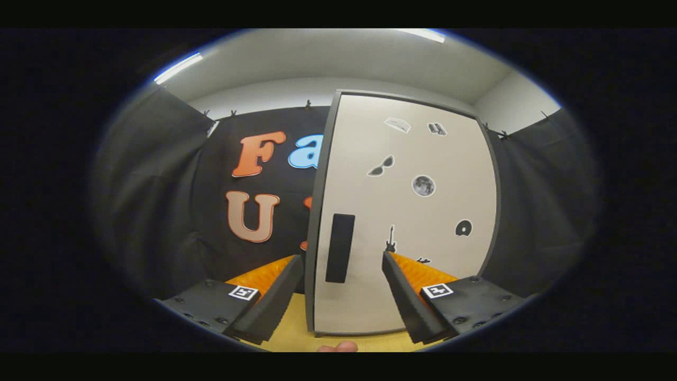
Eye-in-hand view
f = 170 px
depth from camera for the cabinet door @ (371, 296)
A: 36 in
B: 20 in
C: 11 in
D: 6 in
C: 11 in
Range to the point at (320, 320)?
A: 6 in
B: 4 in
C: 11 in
C: 11 in
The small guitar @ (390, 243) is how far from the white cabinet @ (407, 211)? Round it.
3 in
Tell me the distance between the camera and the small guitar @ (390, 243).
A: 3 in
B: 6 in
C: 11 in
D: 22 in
C: 11 in
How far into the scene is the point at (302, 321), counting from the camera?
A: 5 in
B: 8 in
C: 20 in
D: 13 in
C: 20 in
